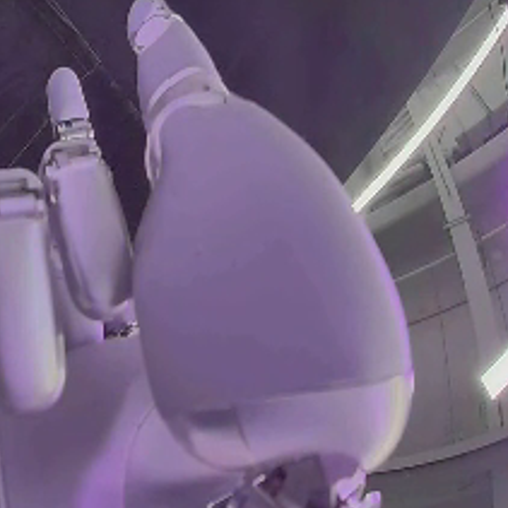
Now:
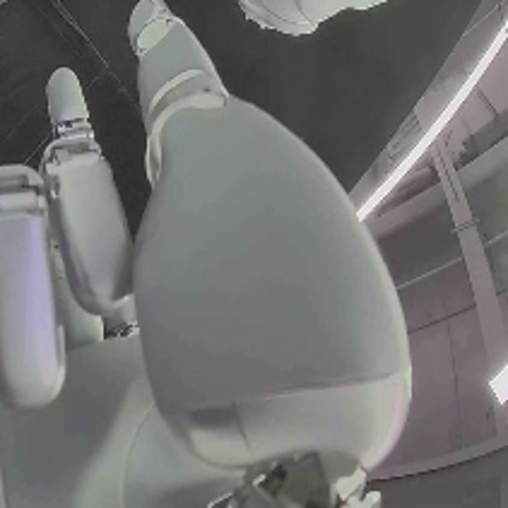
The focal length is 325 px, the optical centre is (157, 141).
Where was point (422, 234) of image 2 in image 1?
[415, 230]
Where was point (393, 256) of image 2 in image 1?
[388, 252]
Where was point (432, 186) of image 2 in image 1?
[425, 182]
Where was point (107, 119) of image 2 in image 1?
[104, 117]
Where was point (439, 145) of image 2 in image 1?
[432, 141]
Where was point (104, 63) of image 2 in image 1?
[96, 58]
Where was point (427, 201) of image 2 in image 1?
[420, 196]
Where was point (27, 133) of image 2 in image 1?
[20, 127]
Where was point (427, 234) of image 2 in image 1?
[419, 230]
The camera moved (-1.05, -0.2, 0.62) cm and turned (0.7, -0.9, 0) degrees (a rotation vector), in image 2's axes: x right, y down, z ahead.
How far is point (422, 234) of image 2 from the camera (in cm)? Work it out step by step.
Same point in image 1: (415, 230)
Lens distortion: too large to triangulate
Estimated depth ≈ 212.5 cm
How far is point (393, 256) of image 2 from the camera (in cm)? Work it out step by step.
Same point in image 1: (388, 252)
Lens distortion: too large to triangulate
Estimated depth ≈ 221.2 cm
